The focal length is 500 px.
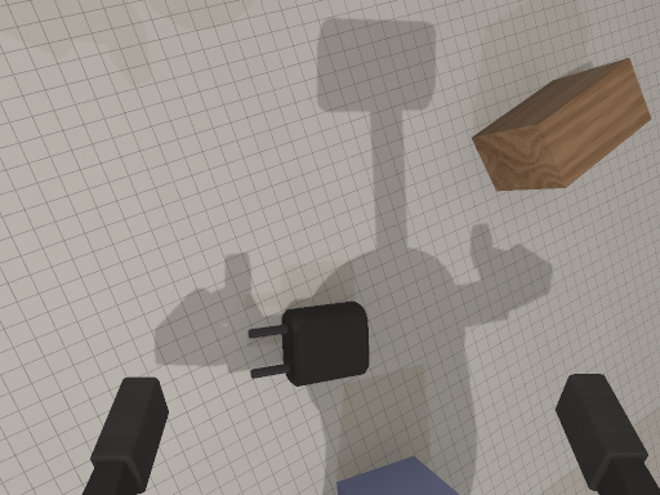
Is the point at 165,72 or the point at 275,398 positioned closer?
the point at 165,72

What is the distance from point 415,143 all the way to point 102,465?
0.701ft

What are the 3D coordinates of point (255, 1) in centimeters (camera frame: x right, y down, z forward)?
(-3.4, -11.4, 23.4)

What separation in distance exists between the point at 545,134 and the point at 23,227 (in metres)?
0.235

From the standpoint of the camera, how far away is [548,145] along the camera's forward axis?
242 mm

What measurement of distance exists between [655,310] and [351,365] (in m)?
0.248

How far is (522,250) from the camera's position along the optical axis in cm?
30.5

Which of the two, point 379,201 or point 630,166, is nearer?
point 379,201

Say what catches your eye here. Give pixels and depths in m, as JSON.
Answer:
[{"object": "charger", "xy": [320, 343], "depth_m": 0.233}, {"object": "block", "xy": [563, 129], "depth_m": 0.245}]

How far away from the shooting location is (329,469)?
0.265m

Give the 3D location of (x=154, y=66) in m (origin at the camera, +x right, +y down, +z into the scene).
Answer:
(-0.076, -0.079, 0.219)

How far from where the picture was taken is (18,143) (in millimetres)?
202

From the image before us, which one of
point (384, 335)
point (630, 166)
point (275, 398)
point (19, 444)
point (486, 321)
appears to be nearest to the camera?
point (19, 444)

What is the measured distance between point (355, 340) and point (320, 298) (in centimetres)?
3.0

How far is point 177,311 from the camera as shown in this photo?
0.230 m

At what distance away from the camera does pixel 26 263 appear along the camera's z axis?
20.6cm

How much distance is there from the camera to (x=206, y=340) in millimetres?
236

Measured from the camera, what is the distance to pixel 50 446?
214 mm
